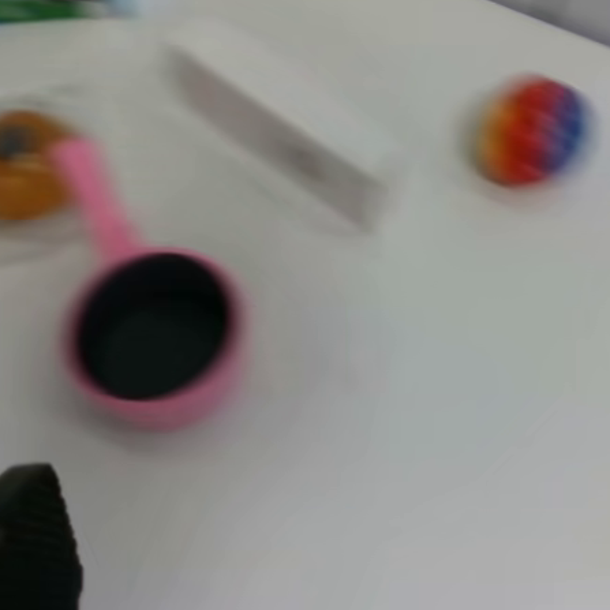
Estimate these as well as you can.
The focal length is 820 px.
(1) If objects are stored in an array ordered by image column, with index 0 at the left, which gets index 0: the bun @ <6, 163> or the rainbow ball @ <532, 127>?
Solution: the bun
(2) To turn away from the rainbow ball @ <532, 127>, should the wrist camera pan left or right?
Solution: left
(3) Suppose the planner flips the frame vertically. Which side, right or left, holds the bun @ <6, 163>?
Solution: left
